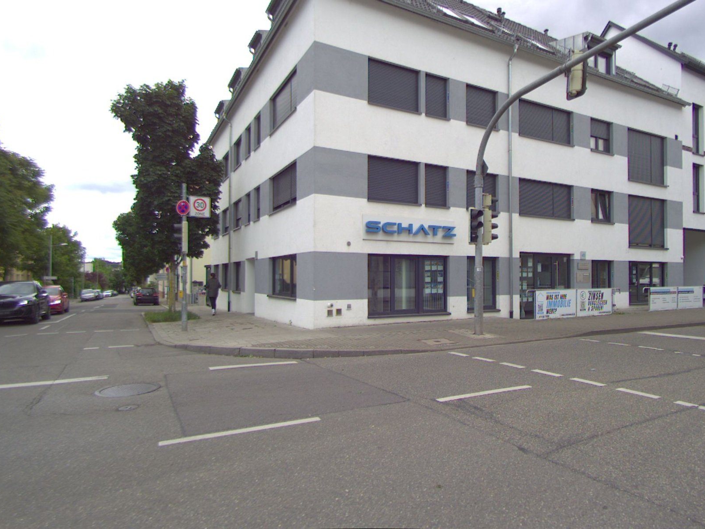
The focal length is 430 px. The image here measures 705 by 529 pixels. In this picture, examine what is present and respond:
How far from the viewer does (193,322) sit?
14.0m

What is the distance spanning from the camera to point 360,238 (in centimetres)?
1244

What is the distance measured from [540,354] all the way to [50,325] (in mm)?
14563

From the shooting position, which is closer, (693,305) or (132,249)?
(693,305)

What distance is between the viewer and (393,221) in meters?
12.9

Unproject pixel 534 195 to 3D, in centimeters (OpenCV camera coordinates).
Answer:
(680, -249, 1588)

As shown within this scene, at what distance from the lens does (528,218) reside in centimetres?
1544

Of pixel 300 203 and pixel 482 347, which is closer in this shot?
pixel 482 347

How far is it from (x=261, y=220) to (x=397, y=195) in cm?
564

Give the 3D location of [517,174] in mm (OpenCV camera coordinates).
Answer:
(5920, -3094, 15296)

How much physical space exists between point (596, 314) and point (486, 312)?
358 cm

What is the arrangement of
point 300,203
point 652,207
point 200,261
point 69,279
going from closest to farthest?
1. point 300,203
2. point 652,207
3. point 200,261
4. point 69,279

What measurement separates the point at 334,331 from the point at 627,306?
13.3m

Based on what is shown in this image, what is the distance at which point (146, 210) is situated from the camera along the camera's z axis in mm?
18039

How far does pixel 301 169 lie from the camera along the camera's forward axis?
12.4 m

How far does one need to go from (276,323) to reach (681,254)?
76.2ft

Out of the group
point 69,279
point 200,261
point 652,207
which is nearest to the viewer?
point 652,207

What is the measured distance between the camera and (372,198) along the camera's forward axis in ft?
41.5

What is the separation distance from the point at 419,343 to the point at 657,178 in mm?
17037

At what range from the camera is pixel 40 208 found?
135 feet

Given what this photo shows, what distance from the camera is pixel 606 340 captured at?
9.49 meters

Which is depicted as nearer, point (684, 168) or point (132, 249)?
point (684, 168)

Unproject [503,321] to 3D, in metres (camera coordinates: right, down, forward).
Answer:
(4.33, 1.56, 12.20)
